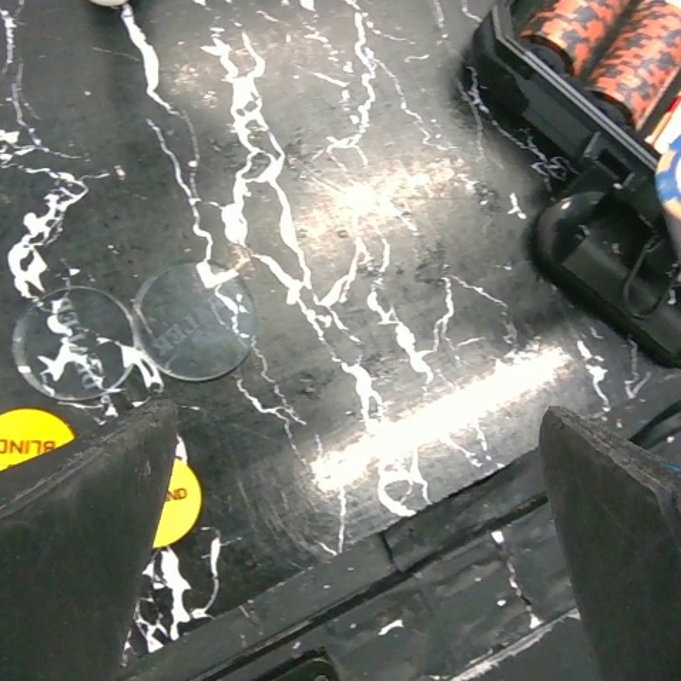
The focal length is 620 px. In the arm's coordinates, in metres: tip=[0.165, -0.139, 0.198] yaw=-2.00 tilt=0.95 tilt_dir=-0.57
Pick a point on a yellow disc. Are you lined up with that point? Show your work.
Yellow disc: at (26, 432)
Where the gripper would land, going straight down: (296, 398)
Error right in the image: about -0.133 m
Error up in the image: about -0.016 m
Image right, in the arm's axes = (cos(yaw), sin(yaw)) = (cos(-2.00), sin(-2.00)) = (-0.416, -0.909)
Image up, in the arm's axes = (-sin(yaw), cos(yaw)) = (0.909, -0.416)
Move = error right * image right + error up * image up = -0.133 * (-0.416, -0.909) + (-0.016) * (0.909, -0.416) = (0.041, 0.128) m
New position = tip + move = (0.165, -0.139) + (0.041, 0.128) = (0.206, -0.011) m
Distance to move = sqrt(0.041^2 + 0.128^2) = 0.134 m
Lined up (within 0.02 m)? 0.134 >= 0.02, so no
